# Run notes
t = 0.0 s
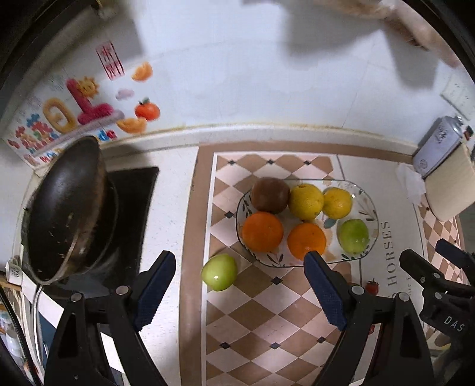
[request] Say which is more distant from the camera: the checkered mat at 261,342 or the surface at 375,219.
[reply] The surface at 375,219 sits farther back.
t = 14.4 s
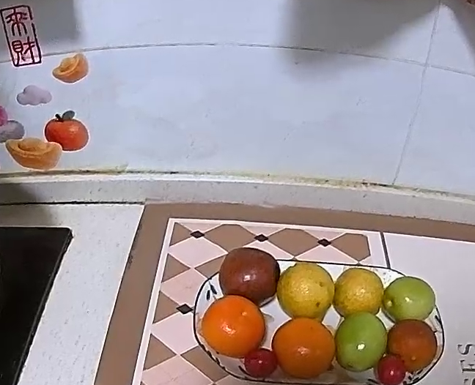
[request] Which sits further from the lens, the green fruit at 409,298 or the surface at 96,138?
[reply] The surface at 96,138 is the farther one.
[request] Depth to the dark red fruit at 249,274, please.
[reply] 17.5 inches, roughly.
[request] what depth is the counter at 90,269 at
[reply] 20.8 inches or so.
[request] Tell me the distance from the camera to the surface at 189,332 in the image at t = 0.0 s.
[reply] About 9.5 inches.
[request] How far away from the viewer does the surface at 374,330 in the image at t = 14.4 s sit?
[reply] 15.9 inches from the camera.
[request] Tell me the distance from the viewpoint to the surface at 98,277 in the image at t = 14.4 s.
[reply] The depth is 20.5 inches.
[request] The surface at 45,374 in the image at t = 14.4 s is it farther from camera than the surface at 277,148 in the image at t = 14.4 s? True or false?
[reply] False
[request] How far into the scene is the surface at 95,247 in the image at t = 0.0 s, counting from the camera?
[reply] The depth is 9.3 inches.
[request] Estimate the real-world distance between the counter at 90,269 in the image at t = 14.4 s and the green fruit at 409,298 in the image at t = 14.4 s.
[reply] 14.8 inches or so.
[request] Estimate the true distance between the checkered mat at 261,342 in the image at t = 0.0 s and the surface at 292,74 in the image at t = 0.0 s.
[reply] They're about 18.0 inches apart.
